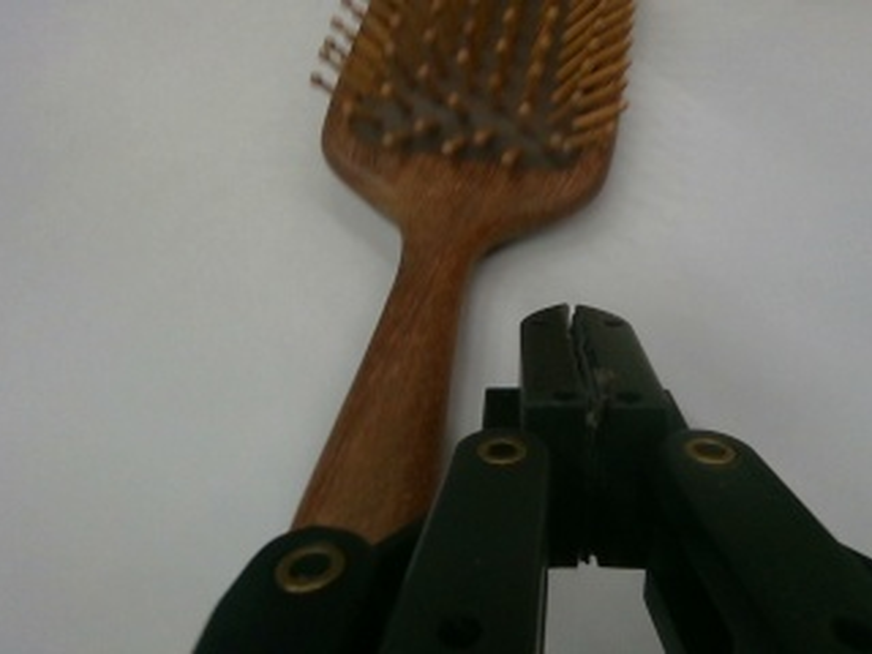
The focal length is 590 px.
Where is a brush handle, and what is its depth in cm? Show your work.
Location: (374, 483)
Edges: (355, 380), (446, 417)
Apparent span = √((446 − 355)² + (417 − 380)²) = 98 px
Real span ≈ 2.2 cm
Distance from the camera = focal length × real span ÷ apparent span = 590 × 2.2 ÷ 98 = 13.2 cm
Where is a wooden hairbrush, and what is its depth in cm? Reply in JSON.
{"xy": [478, 88], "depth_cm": 16.6}
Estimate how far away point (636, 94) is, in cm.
19.3
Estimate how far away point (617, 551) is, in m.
0.078
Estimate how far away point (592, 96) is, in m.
0.166
